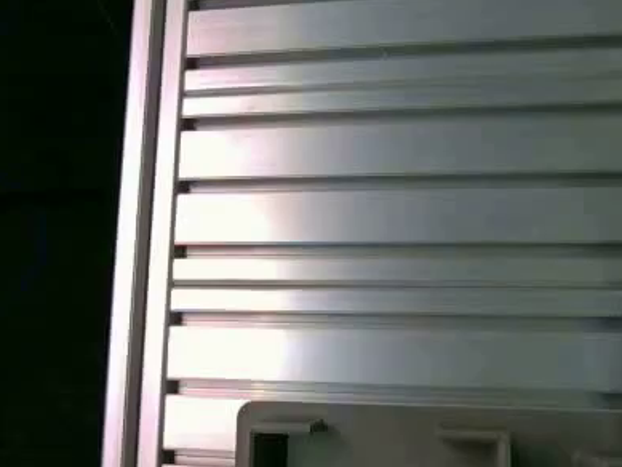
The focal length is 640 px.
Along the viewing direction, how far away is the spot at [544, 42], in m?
0.346 m
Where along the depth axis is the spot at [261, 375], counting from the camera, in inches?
13.2 in
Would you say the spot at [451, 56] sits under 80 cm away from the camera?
yes
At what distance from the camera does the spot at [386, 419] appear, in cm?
31.8 cm
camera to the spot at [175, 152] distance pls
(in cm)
36.3 cm
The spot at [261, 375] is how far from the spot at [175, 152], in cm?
13.4 cm
